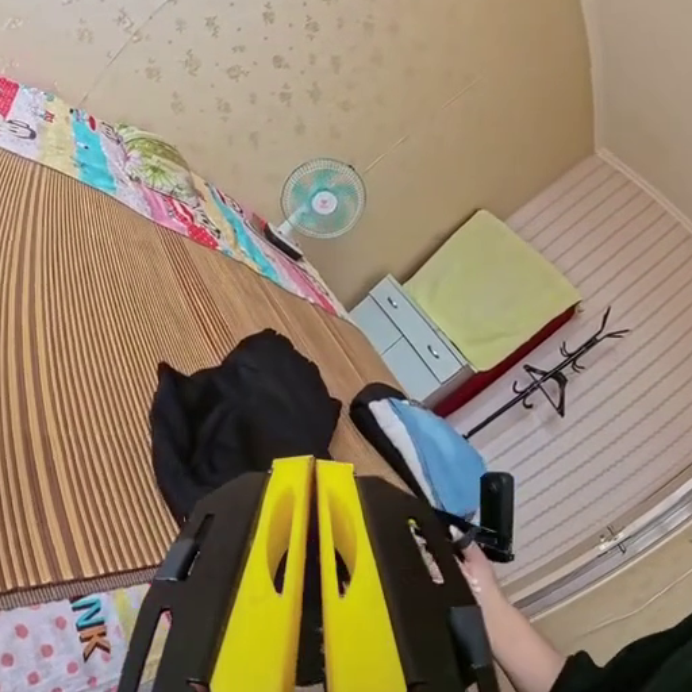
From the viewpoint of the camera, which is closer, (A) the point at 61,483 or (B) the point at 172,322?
(A) the point at 61,483

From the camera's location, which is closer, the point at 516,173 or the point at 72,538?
the point at 72,538

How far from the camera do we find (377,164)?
7.987ft

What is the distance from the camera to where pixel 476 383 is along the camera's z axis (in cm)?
300.3

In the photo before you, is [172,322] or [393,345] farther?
[393,345]

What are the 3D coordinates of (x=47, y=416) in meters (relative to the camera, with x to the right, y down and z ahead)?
(-0.344, 0.057, 0.354)

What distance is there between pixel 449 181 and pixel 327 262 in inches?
43.86

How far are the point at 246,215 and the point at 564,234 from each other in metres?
2.651

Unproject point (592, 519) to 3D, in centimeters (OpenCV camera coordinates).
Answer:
(201.2, 121.4, 244.9)

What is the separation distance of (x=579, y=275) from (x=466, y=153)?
1.335 m

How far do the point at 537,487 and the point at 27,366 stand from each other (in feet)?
10.614

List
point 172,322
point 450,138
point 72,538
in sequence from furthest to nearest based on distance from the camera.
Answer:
point 450,138 > point 172,322 > point 72,538

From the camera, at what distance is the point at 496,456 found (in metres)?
2.927

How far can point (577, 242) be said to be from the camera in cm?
303.3

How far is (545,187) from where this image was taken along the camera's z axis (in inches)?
129.48

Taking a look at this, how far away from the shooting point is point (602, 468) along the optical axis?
2530mm

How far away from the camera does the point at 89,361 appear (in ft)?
1.546

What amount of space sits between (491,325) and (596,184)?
1848 millimetres

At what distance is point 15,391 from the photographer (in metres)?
0.341

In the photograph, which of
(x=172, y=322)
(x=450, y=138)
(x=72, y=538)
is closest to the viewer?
(x=72, y=538)

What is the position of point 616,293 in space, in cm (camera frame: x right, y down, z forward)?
(222.3, -58.6, 279.8)

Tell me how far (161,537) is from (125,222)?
2.755 ft

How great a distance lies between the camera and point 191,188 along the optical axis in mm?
1485
